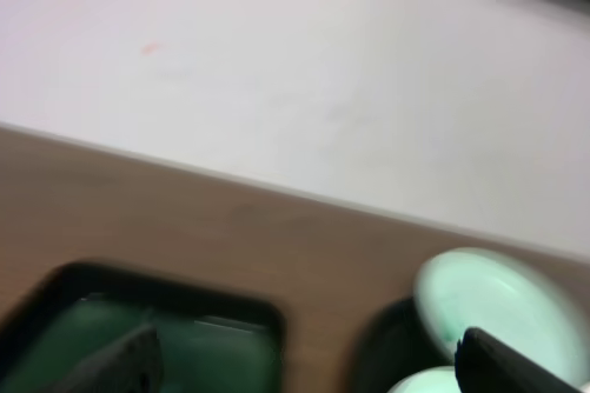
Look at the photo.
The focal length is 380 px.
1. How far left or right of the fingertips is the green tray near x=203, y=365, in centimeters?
Approximately 8.2 cm left.
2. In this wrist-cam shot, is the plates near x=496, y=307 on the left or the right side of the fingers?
Looks like right.
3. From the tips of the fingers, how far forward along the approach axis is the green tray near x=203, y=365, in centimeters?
Approximately 14.1 cm.
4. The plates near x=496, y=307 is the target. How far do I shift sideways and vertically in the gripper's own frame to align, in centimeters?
Move 21.2 cm right and 21.6 cm down.
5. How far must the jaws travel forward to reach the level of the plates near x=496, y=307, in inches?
It's 10.7 in.
